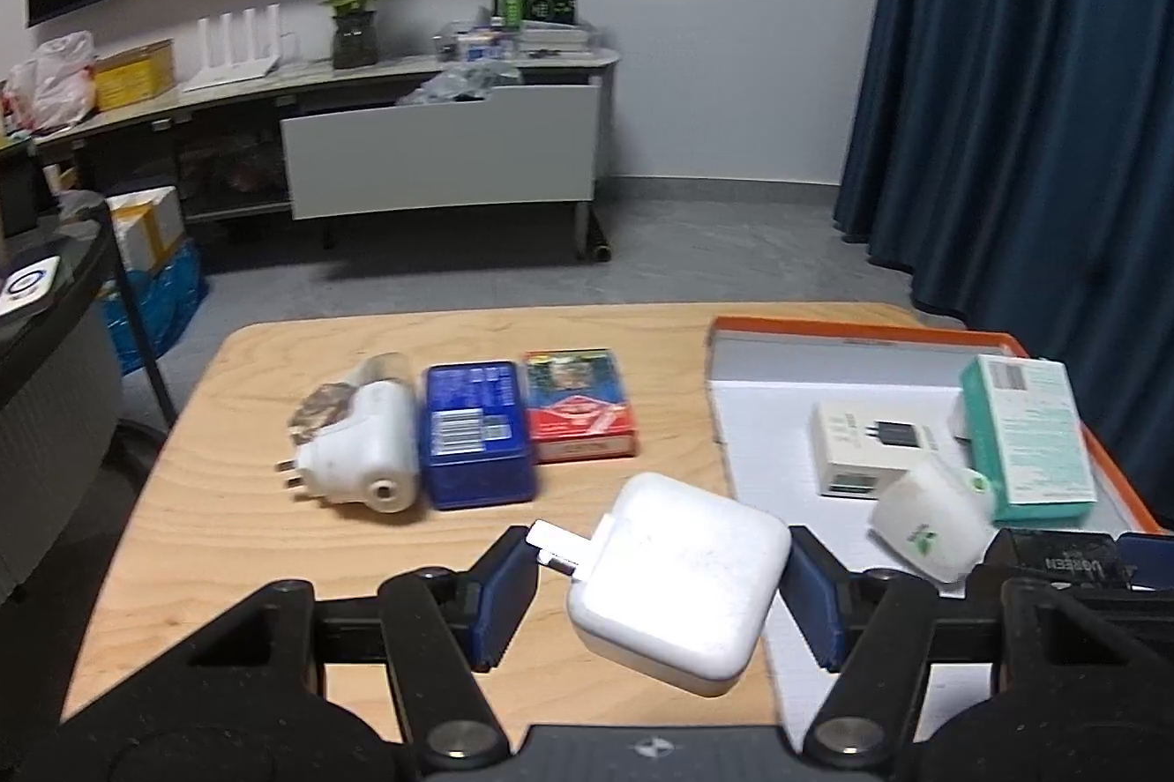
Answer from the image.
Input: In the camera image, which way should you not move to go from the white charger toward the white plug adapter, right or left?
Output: right
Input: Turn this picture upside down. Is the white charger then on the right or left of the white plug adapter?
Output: left
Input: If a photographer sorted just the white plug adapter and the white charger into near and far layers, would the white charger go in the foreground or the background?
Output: the foreground
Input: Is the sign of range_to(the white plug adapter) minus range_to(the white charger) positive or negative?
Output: positive
